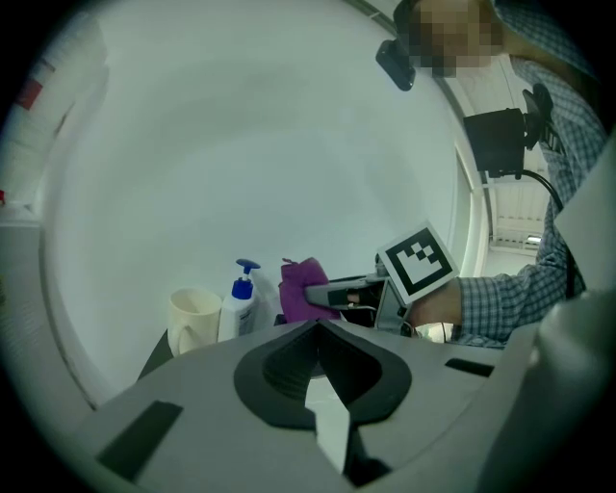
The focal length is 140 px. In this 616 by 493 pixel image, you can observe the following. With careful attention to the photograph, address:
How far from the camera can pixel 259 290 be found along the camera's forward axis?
26.8cm

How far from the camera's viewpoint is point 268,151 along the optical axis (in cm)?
24.3

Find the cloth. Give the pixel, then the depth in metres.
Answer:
[299, 287], 0.209 metres

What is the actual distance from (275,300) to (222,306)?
115mm

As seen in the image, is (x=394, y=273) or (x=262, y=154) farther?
(x=262, y=154)

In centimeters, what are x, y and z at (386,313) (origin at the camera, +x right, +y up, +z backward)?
(8.0, -7.0, -13.5)

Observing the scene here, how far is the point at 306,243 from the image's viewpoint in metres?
0.298

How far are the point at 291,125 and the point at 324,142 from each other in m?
0.084

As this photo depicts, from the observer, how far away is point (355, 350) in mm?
65

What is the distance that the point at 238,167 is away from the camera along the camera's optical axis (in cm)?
22.6

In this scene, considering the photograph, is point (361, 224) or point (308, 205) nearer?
point (308, 205)

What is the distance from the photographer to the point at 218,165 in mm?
211

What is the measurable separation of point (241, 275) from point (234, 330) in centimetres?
9.7

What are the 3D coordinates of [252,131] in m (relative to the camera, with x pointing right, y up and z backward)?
(-0.112, 0.222, -0.225)

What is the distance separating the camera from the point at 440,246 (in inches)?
4.67

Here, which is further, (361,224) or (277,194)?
(361,224)

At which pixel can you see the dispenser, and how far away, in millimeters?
(238, 303), 188 millimeters

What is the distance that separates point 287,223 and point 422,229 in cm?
22.0

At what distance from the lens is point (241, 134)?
0.713ft

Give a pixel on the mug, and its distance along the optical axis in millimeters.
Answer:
(192, 321), 154 millimeters
